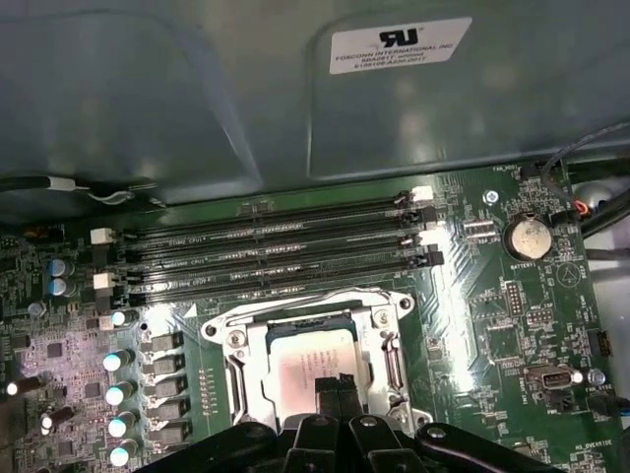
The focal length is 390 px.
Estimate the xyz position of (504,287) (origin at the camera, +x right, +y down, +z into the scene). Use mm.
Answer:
(95, 23, 193)

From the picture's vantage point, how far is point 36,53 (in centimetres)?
7.7

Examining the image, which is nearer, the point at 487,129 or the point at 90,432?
the point at 487,129

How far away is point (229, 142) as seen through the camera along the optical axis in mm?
133

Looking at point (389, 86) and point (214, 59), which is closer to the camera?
point (214, 59)

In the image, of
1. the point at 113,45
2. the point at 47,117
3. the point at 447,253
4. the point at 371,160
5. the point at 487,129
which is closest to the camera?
the point at 113,45

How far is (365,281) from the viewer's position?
191 mm

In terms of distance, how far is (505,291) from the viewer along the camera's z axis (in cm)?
19.3

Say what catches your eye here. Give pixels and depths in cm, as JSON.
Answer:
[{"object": "cpu", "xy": [310, 360], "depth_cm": 17.8}, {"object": "metal-framed socket", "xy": [231, 340], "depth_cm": 18.2}, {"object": "motherboard", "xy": [512, 306], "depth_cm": 19.2}]

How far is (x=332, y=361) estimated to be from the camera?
179 mm

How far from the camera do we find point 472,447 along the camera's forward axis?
0.099m

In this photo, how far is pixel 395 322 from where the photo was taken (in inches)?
7.25

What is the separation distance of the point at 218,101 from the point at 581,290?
0.194 metres

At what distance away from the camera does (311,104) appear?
0.367 feet

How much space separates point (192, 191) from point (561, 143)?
17.6 cm

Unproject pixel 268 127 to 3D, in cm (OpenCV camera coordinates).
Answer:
(-1.4, -3.6, 12.4)

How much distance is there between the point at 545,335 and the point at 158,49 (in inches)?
7.98

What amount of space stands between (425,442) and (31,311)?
184 mm
